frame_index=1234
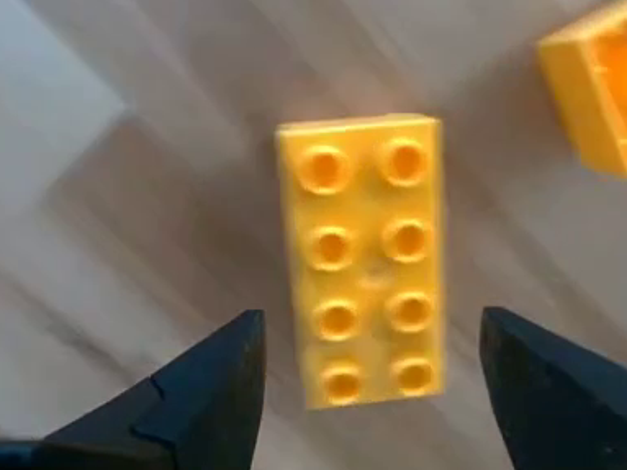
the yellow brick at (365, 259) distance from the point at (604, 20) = 6.7 centimeters.
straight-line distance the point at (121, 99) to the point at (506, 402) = 10.2 centimeters.
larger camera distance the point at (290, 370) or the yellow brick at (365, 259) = The point at (290, 370).
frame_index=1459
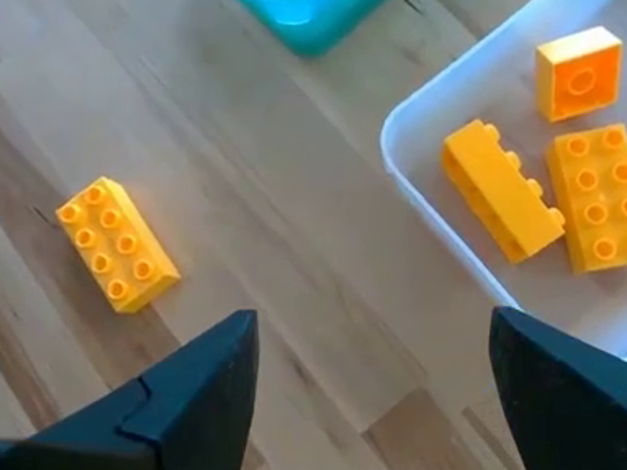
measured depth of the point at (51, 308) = 29.0 centimeters.
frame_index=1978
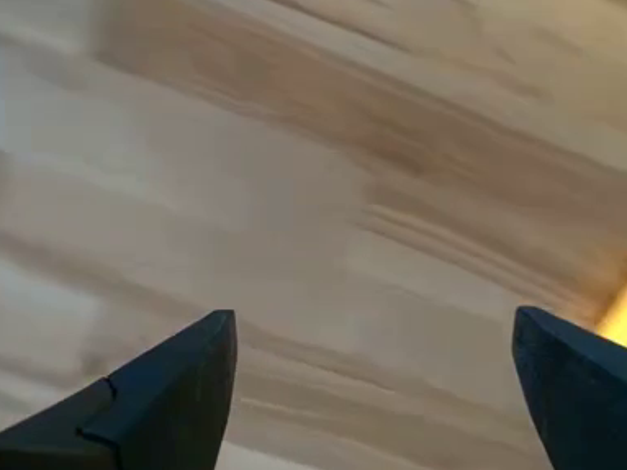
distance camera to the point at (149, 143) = 21.1 centimeters.
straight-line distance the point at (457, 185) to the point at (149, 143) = 12.4 centimeters.
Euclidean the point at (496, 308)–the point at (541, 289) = 2.0 centimeters.
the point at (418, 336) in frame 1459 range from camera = 25.8 centimeters.
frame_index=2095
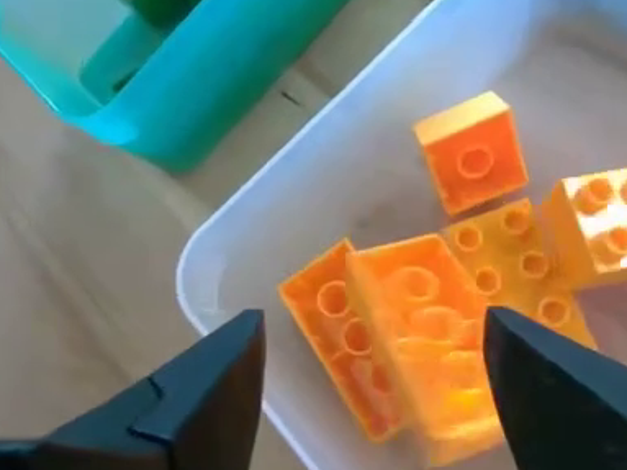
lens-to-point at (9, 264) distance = 27.1 centimeters.
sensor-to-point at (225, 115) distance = 24.6 centimeters.
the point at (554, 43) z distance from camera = 21.9 centimeters.
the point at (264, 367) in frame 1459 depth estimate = 26.7 centimeters.
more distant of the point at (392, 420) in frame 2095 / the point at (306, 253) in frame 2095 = The point at (306, 253) in frame 2095.
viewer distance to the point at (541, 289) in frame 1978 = 22.2 centimeters.
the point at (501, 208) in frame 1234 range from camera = 13.3 centimeters.
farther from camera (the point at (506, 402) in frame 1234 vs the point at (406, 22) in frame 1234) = The point at (406, 22) in frame 1234.
